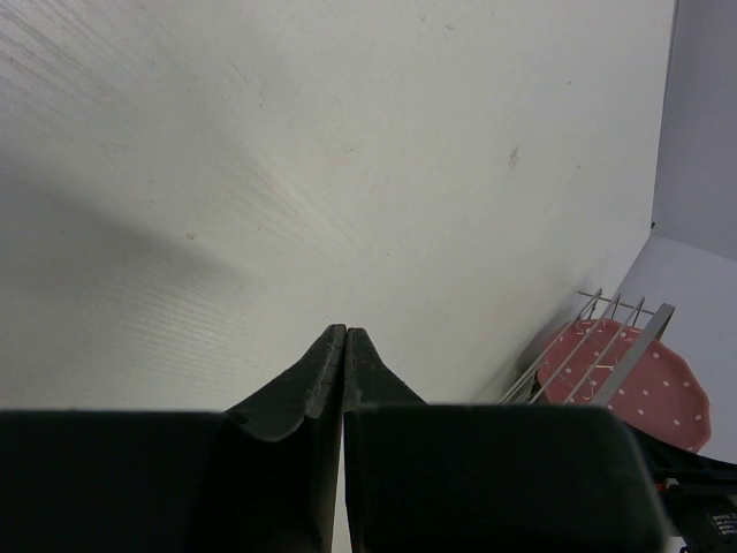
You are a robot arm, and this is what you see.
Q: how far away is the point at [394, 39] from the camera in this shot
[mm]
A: 206 mm
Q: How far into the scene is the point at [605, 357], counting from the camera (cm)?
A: 55.3 cm
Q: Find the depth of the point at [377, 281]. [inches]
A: 10.9 in
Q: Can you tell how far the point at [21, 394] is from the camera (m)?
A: 0.154 m
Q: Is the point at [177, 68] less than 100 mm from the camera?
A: Nope
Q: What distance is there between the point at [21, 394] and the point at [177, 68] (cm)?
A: 12.4 cm
